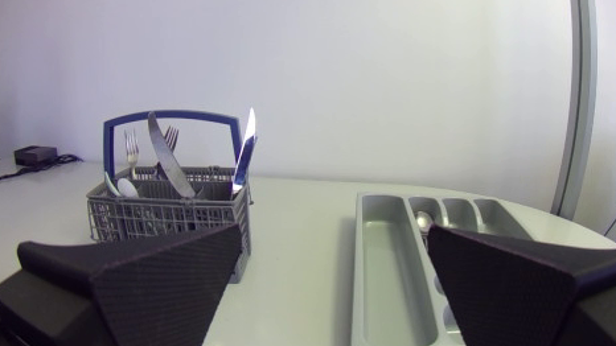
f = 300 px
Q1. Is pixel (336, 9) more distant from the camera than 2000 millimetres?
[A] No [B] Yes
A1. A

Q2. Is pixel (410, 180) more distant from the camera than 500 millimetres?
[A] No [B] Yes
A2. B

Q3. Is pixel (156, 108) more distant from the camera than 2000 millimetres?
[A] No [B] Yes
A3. A

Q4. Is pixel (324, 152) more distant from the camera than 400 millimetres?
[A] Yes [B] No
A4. A

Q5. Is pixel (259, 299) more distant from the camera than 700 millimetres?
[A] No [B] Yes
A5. A

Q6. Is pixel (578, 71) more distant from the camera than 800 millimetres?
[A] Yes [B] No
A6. B

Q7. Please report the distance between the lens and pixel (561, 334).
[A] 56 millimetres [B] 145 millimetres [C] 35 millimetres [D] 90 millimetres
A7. C

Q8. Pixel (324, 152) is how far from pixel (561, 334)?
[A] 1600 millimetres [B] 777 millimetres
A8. B

